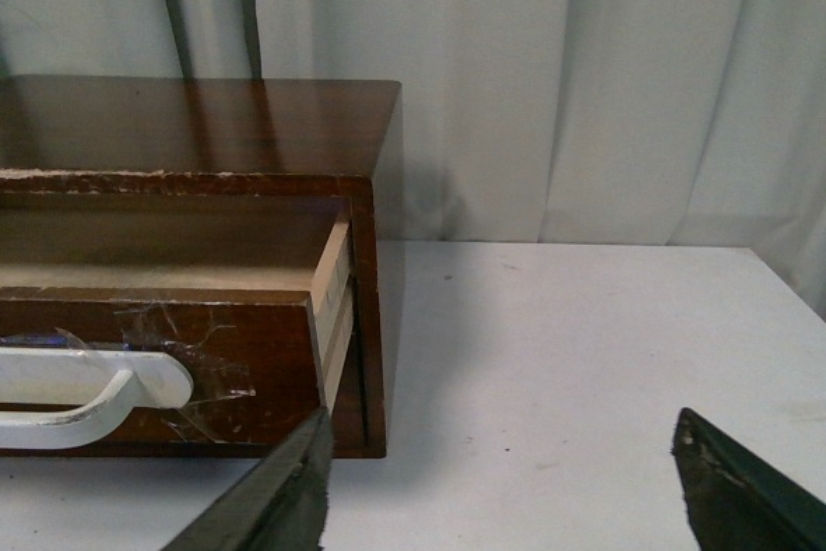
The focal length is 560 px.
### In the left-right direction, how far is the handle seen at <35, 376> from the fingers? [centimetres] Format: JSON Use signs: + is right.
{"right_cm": -17.8}

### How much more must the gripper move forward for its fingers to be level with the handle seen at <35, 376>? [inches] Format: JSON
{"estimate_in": 4.0}

